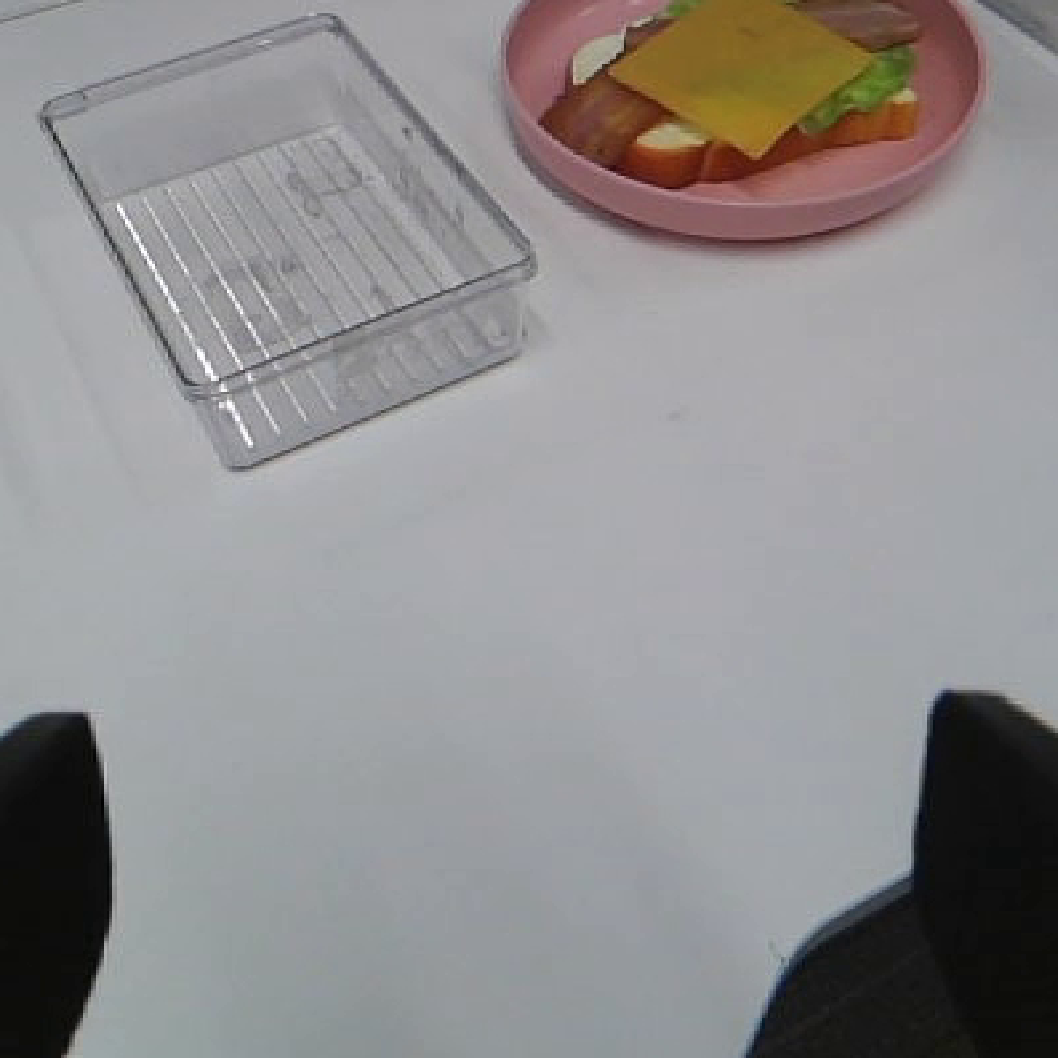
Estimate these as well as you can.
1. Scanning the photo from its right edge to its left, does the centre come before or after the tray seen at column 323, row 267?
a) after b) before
b
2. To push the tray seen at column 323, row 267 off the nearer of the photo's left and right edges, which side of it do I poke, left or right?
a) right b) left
a
